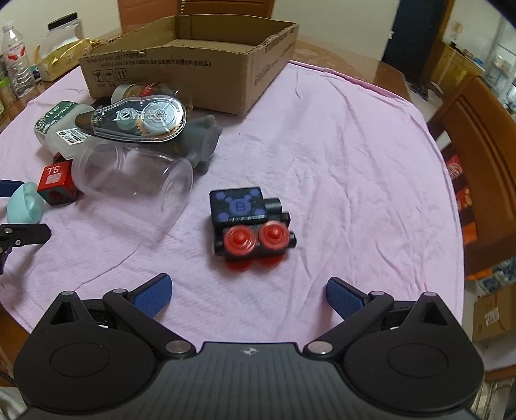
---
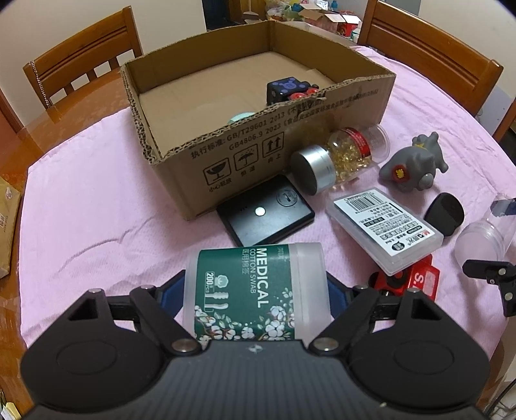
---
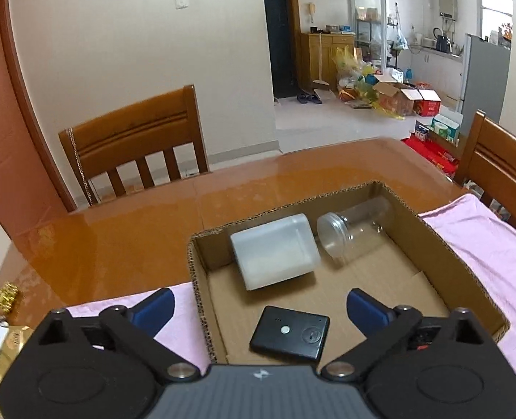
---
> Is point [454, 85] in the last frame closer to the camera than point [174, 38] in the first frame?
no
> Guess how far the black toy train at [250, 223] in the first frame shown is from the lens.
0.15 m
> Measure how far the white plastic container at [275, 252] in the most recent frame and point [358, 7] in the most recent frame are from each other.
4.40 m
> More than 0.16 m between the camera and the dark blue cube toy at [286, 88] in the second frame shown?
yes
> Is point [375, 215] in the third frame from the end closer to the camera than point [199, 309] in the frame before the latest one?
no
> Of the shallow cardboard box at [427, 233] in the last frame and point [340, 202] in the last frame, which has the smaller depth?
the shallow cardboard box at [427, 233] in the last frame
